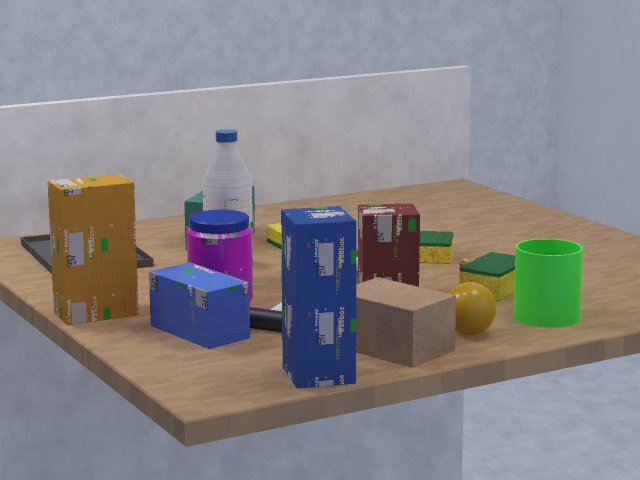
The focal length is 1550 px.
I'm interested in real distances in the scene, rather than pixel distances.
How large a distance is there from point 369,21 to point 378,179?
321.0cm

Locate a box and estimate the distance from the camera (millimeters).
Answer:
(319, 296), 1755 millimeters

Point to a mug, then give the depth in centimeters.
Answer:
[548, 282], 198.2 centimeters

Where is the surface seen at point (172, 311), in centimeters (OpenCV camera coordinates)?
(-18.7, 9.0, 196.1)

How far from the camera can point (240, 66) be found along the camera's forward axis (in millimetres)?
5724

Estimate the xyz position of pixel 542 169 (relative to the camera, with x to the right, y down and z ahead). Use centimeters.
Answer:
(91.6, -29.0, 638.4)

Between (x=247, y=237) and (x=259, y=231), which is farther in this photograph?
(x=259, y=231)

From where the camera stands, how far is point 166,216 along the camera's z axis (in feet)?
8.473

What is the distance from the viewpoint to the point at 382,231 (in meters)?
2.080

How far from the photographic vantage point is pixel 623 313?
2.054 m

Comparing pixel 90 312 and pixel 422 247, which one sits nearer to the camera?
pixel 90 312

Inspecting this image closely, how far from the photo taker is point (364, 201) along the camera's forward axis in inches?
105.82

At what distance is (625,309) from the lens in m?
2.072

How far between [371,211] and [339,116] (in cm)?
63.8

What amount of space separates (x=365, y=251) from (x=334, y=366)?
333 mm

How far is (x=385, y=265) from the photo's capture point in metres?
2.092

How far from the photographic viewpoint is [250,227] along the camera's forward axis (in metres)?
2.160

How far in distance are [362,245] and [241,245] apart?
0.539 feet

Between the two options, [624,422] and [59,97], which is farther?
[59,97]
